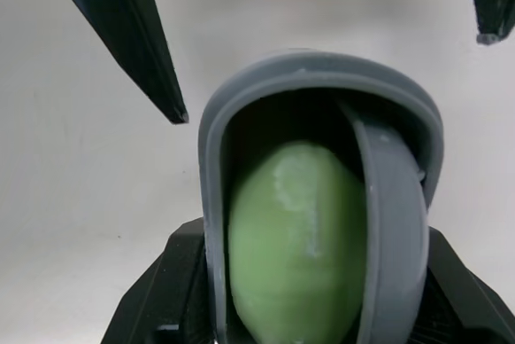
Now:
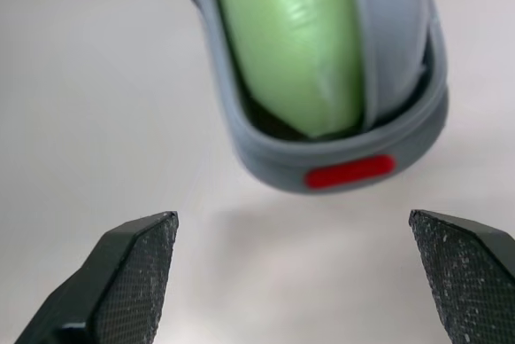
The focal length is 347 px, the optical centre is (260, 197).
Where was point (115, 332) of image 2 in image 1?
on the gripper
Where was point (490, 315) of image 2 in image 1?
on the gripper
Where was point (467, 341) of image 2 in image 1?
on the gripper
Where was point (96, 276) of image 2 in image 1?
on the gripper
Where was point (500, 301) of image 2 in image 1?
on the gripper
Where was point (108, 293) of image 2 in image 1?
on the gripper
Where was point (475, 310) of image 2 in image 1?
on the gripper
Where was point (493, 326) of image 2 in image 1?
on the gripper
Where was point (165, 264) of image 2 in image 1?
on the gripper
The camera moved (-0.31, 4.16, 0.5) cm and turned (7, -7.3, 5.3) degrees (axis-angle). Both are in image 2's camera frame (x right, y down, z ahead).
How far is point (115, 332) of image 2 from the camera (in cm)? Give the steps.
Match in image 1: it moves with the camera, so can't triangulate
Depth by eye ≈ 6.1 cm
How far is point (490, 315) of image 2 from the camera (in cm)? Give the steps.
Match in image 1: it moves with the camera, so can't triangulate
Depth by eye ≈ 6.6 cm
